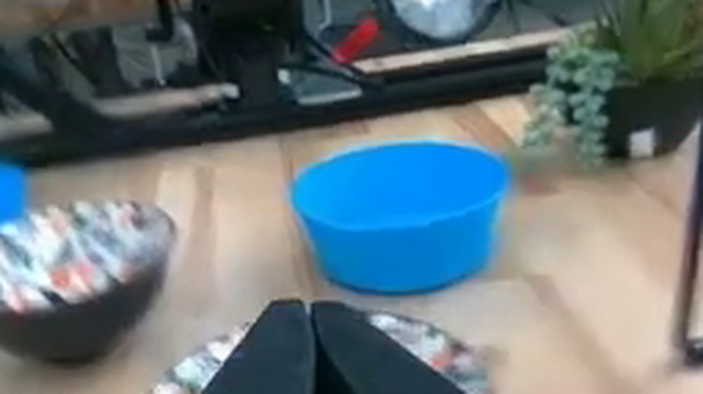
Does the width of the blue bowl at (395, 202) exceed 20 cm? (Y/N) N
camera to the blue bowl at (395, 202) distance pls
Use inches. 21.0 in
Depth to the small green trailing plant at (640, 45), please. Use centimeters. 54.4 cm
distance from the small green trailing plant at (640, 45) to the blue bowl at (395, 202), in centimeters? 18.0 cm
